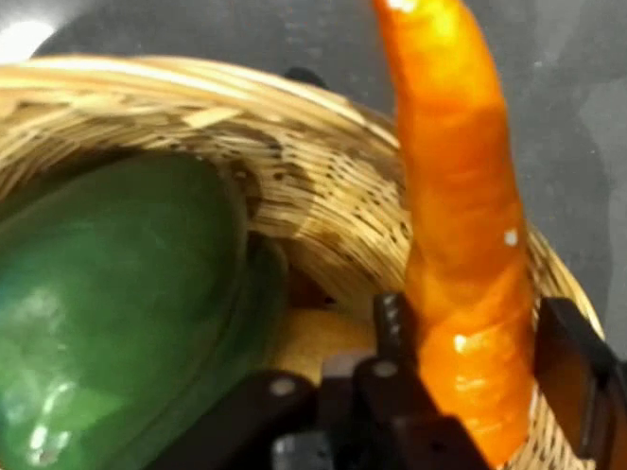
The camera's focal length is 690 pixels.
- range to the spot at pixel (517, 353): 15.8 cm.
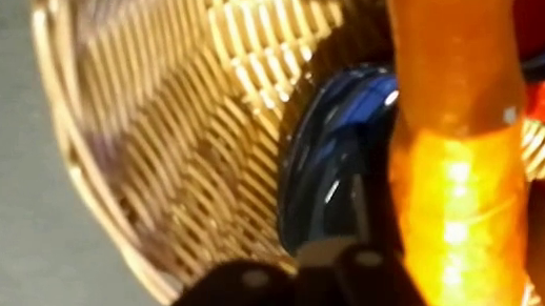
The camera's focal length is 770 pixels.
- range to the spot at pixel (28, 188): 36.0 cm.
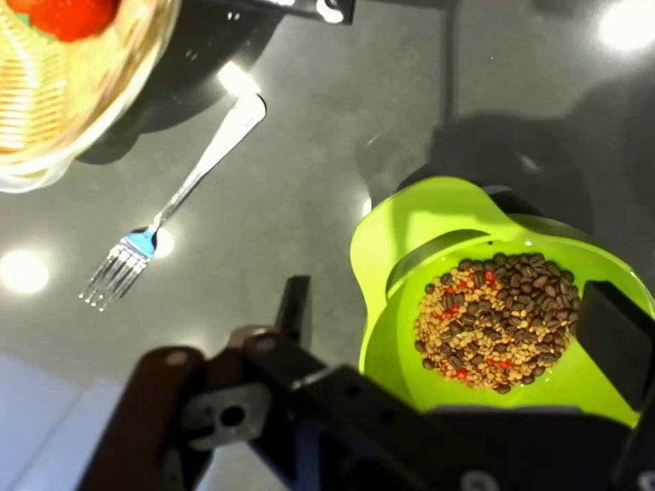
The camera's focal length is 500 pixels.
- range to the spot at pixel (27, 391): 46.9 cm.
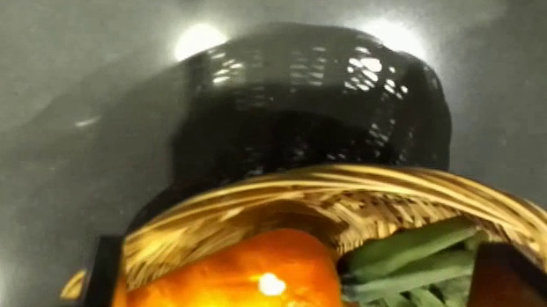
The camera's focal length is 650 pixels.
- range to the spot at pixel (164, 8): 23.5 cm.
